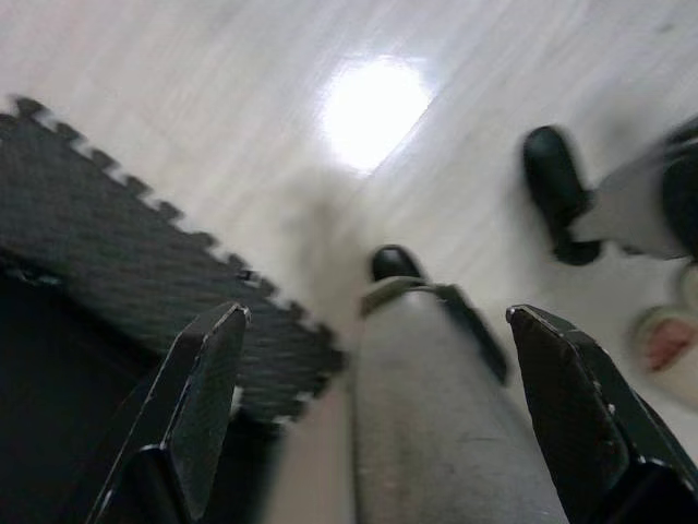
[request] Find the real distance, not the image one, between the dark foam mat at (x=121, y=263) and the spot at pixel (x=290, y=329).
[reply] 242mm
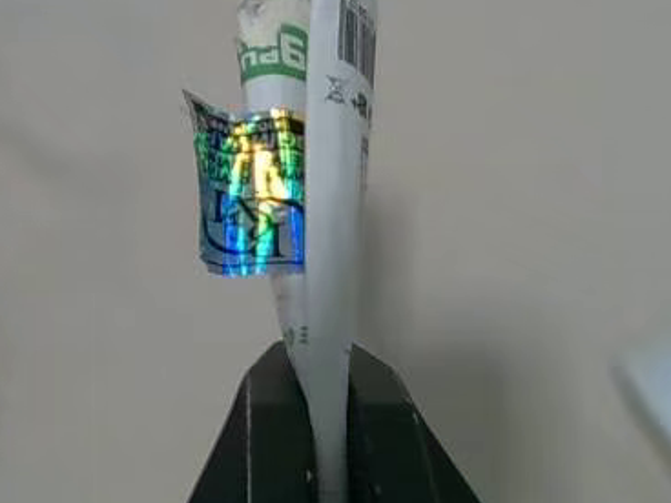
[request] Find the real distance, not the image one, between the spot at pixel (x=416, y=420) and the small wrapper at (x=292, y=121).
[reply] 44mm
